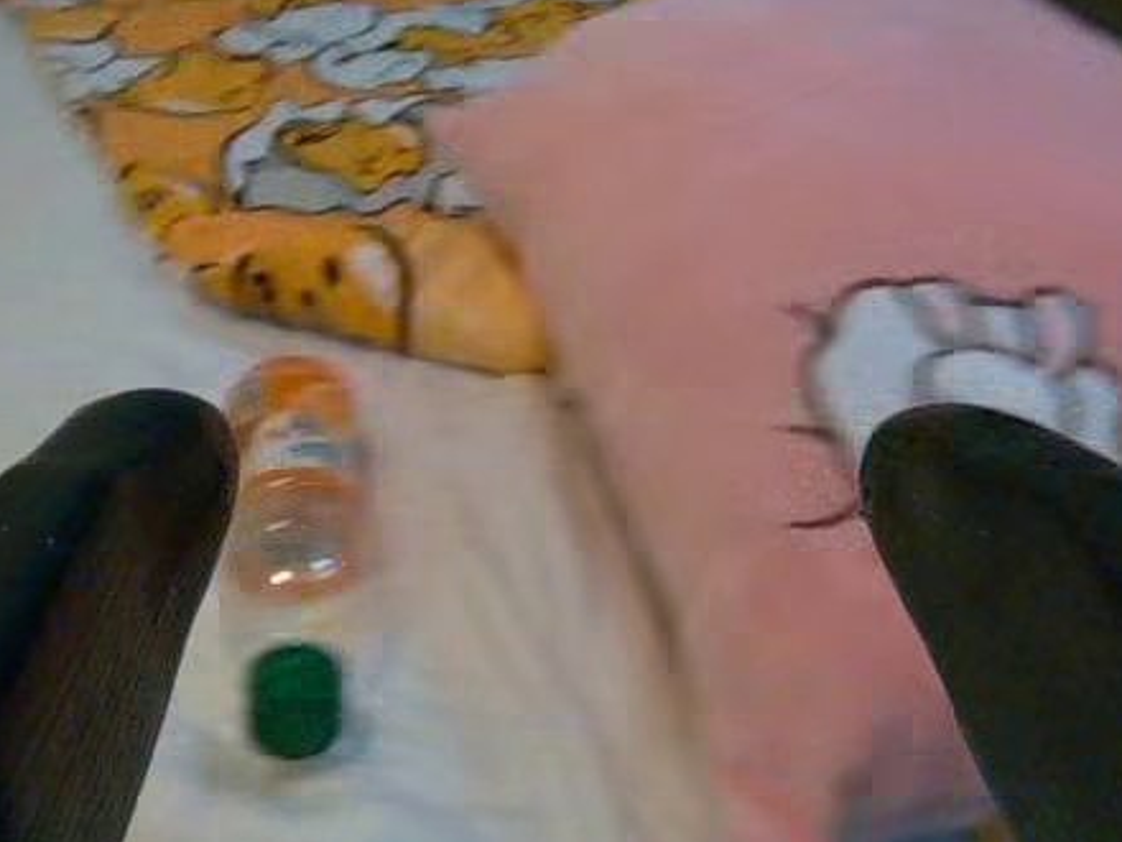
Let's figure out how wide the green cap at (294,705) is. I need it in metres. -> 0.027 m
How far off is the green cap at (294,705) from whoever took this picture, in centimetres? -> 29.4 cm
